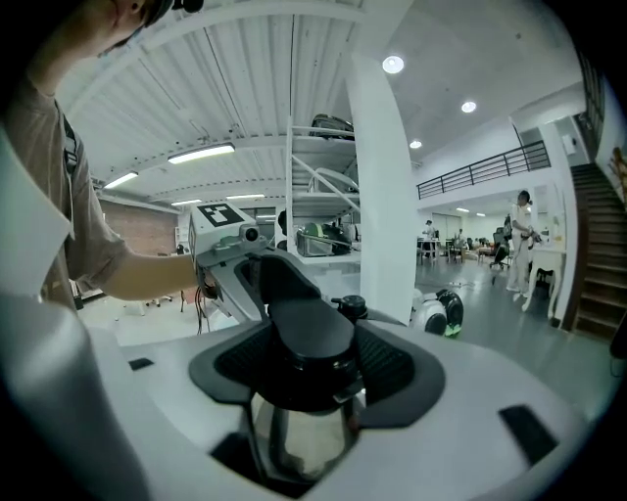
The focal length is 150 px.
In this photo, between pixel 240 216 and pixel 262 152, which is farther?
pixel 262 152

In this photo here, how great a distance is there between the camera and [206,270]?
0.465 feet

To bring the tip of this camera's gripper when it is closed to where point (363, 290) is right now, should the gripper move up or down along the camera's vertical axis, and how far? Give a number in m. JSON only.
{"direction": "down", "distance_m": 0.213}

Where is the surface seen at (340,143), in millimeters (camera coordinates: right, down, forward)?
(200, -766, 940)

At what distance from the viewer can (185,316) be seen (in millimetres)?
1855

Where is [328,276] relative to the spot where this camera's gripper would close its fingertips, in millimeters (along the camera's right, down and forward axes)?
(125, 168, 999)

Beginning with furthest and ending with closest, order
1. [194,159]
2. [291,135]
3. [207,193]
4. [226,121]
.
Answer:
[207,193] > [194,159] > [226,121] > [291,135]

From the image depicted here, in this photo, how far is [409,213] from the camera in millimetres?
714

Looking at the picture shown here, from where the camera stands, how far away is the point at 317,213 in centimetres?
168.0

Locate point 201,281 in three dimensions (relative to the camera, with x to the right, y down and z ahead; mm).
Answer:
(-137, 42, 153)

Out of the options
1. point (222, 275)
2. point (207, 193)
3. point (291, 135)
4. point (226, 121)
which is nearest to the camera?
point (222, 275)

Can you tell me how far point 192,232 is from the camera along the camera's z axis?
6.19 inches

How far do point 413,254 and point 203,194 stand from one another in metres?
5.610

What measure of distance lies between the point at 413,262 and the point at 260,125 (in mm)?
2625

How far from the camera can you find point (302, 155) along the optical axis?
1.130m

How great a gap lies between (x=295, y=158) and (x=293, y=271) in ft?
2.969

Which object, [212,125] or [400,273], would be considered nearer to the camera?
[400,273]

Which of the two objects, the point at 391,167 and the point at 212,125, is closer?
the point at 391,167

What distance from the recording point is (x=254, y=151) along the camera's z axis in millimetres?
2518

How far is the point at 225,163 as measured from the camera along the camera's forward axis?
286.1 centimetres

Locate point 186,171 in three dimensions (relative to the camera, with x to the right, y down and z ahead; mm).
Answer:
(-3231, -1939, 2821)

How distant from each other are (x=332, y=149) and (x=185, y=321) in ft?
9.751

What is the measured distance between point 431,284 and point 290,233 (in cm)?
276.3

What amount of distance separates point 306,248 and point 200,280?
0.847 metres

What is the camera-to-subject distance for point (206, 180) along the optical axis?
3.550 m

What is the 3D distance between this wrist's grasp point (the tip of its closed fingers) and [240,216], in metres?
0.167

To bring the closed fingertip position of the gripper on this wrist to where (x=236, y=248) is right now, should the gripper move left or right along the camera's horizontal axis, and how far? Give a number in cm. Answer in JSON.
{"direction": "left", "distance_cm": 9.1}
